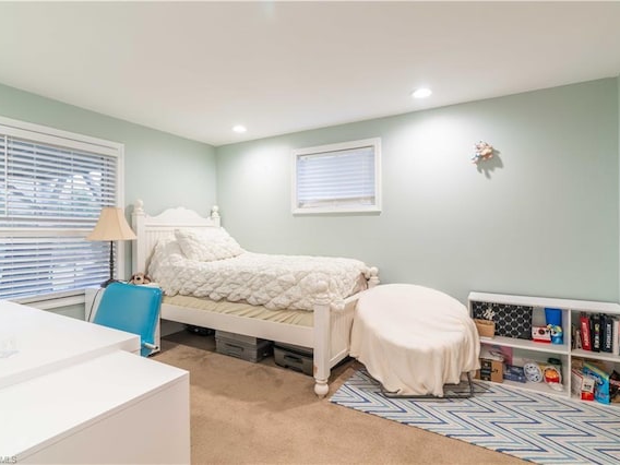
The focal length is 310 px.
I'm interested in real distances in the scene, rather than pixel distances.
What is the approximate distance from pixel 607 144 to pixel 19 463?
356 centimetres

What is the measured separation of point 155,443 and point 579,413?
8.29 ft

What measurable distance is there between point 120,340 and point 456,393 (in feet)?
7.32

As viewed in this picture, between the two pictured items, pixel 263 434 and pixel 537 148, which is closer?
pixel 263 434

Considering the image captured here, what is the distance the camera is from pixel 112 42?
1987 millimetres

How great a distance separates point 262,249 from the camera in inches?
159

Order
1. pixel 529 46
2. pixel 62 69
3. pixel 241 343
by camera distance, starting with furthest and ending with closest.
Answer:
pixel 241 343
pixel 62 69
pixel 529 46

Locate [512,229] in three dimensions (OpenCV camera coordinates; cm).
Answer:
(175, -2, 266)

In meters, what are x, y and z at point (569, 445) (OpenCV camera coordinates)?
(1.44, 1.19, 1.70)

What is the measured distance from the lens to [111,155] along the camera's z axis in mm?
3267

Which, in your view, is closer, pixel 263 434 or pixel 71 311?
pixel 263 434

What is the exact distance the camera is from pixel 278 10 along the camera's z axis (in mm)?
1679

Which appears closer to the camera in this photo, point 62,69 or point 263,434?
point 263,434

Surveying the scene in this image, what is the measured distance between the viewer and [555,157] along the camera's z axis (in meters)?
2.51

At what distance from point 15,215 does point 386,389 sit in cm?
324

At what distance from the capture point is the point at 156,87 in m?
2.62

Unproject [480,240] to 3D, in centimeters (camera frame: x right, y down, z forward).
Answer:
(154, 7, 278)

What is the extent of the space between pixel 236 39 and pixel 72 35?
973 millimetres

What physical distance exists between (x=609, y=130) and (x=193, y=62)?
3.13 meters

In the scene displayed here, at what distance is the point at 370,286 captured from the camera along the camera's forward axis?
308 centimetres

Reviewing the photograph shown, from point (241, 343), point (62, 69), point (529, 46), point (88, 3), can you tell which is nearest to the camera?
point (88, 3)

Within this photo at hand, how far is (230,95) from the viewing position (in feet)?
9.04

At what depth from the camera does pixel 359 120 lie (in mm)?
3365
